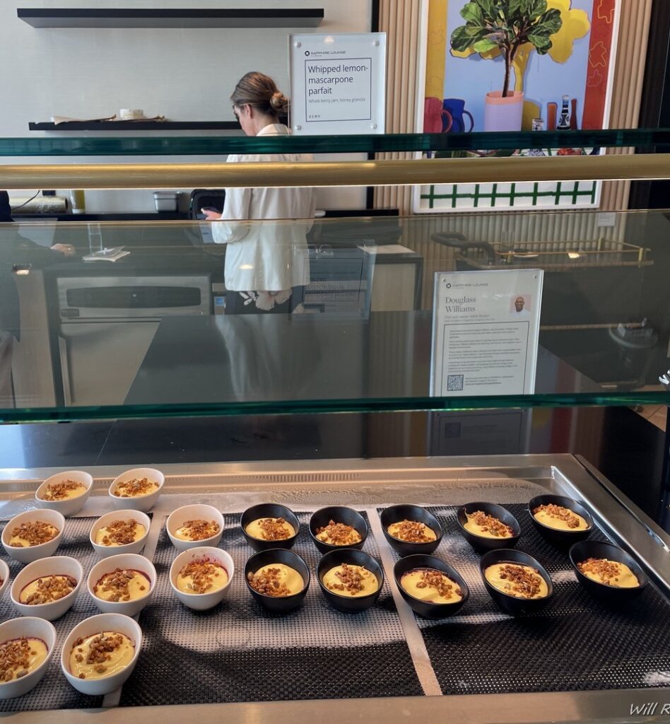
Q1. what length is the black ceramic bowl at [610, 555]
Answer in centimetres. No need to be exact. Write numbers in words.
A1. Eleven centimetres.

Q2. what length is the black wall shelf at [171, 18]
Answer in centimetres. No need to be exact. Write numbers in words.
A2. One hundred three centimetres.

Q3. How wide must the gripper open to fit around the white ceramic bowl at [96, 628]? Answer in centimetres. No need to be exact. Write numbers in words.
A3. Nine centimetres.

